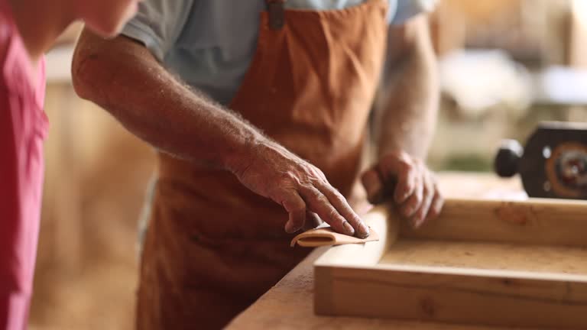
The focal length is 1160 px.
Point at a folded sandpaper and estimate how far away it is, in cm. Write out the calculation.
Location: (329, 237)
Opposite edges: (291, 240), (378, 237)
Size in the image = sqrt((378 - 291)**2 + (240 - 237)**2) = 87 px
True size ~ 10.5 cm
Distance from the camera = focal length * true size / size in the image = 1160 * 10.5 / 87 = 140.0 cm
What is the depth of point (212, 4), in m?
1.68
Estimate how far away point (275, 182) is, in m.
1.44
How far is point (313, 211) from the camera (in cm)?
143.2
